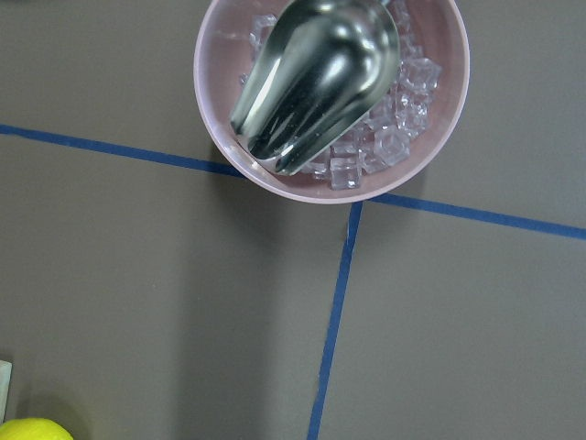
How far is the surface at (180,129) from where the picture was taken in cm? A rough figure will do. 41
How far is the surface at (216,291) from where the picture was taken in cm? A rough figure will do. 41
How far back from the lens is the surface at (95,138) in cm? A rough figure will do. 42
Report the depth value at the surface at (196,119). [cm] A rough figure will do. 41
What's the distance from my viewpoint to the surface at (200,342) in cm? A rough figure will do. 41
